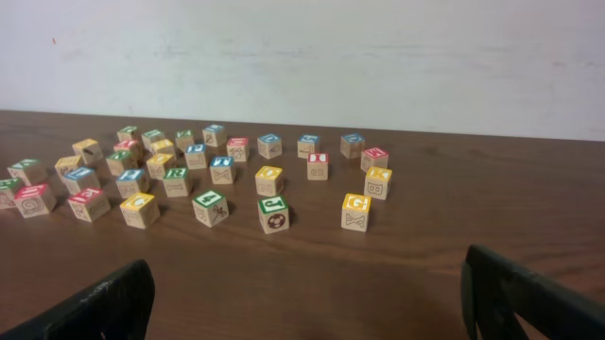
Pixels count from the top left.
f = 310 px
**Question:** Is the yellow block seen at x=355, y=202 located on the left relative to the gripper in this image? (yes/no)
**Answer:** No

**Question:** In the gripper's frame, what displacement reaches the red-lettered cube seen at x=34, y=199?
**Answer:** Left: 342 mm, down: 127 mm, forward: 263 mm

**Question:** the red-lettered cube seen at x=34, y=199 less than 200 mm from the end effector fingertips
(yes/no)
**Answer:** No

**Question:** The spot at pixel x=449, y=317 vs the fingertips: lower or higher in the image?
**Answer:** Lower

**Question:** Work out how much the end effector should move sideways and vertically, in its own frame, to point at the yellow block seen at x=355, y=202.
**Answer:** Right: 64 mm, down: 112 mm

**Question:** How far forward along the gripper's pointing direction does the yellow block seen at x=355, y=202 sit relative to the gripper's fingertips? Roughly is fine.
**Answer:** 235 mm

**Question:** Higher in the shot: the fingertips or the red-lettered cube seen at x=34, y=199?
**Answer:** The red-lettered cube seen at x=34, y=199

